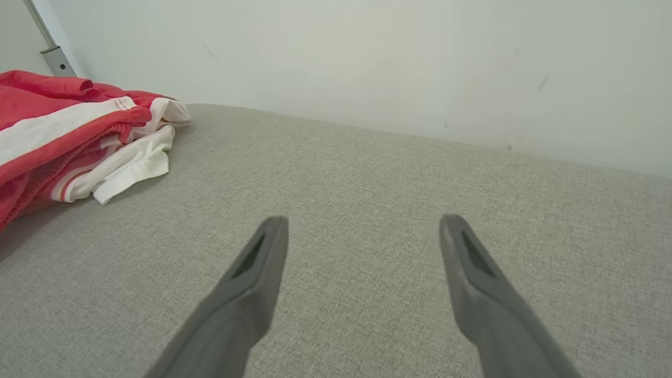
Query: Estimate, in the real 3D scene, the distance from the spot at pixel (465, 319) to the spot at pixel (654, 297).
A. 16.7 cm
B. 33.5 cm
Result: A
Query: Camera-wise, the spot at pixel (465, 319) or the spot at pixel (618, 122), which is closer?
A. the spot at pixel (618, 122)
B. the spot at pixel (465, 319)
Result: B
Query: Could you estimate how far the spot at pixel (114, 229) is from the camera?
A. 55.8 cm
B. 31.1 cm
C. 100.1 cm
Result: B
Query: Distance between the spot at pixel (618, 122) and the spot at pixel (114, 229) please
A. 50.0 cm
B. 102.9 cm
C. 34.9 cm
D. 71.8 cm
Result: A
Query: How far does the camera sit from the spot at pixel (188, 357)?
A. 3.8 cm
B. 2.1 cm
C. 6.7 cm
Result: C
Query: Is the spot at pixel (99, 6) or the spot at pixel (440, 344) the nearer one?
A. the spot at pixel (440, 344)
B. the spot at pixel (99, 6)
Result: A
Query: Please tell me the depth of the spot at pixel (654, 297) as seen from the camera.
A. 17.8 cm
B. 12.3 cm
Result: A
